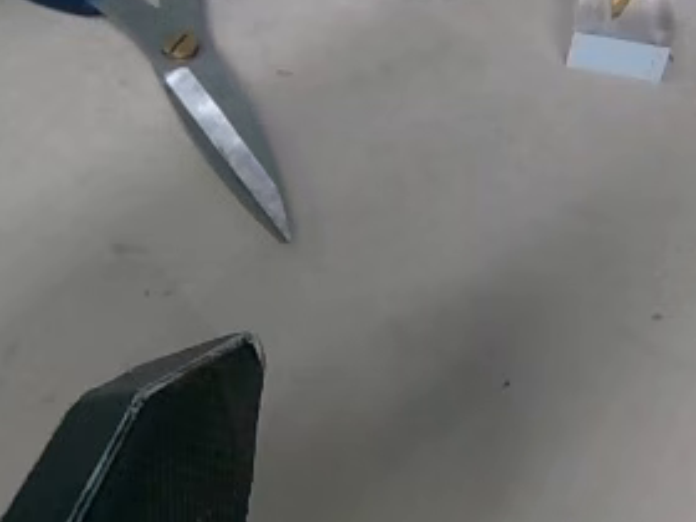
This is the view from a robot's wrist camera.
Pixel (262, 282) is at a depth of 21.9 cm.
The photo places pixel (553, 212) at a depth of 23.6 cm.
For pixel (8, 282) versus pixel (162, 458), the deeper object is pixel (8, 282).
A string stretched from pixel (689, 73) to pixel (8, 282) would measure 18.6 cm.
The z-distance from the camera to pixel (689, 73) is 27.1 cm.
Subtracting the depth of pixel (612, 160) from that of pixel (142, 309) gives -3.5 cm.
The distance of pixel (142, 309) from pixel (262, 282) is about 2.6 cm.
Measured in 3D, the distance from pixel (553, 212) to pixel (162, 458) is 17.2 cm.
